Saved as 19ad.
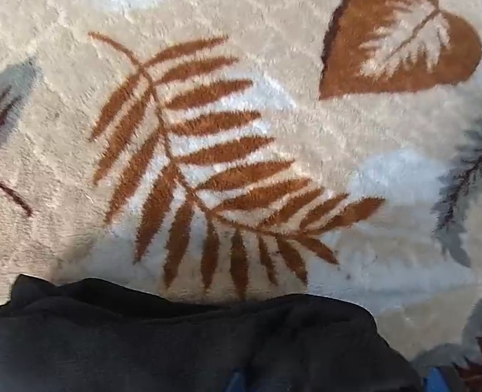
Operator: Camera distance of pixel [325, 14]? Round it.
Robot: 21 cm
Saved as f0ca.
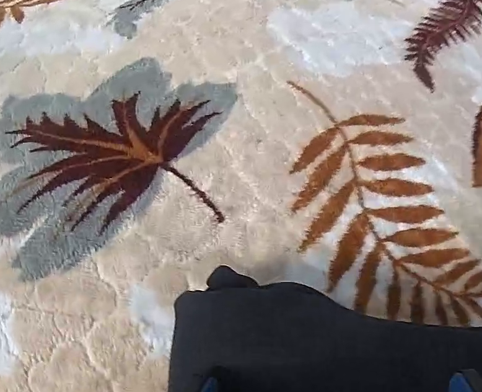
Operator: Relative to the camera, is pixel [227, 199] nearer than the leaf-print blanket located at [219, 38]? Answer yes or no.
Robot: Yes
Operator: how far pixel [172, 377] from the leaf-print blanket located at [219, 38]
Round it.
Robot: 17 cm
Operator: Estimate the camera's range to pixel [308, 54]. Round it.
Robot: 21 cm
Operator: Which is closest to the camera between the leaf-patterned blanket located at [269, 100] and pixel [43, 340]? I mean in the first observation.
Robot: Pixel [43, 340]
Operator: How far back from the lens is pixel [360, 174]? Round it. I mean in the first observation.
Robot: 20 cm
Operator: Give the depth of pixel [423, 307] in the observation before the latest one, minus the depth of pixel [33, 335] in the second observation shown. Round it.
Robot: 6 cm
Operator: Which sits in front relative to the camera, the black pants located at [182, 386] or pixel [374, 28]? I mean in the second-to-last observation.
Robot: The black pants located at [182, 386]
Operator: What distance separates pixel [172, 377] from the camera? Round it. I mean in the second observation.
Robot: 12 cm
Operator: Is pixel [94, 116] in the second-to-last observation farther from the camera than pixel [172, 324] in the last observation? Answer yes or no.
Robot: Yes
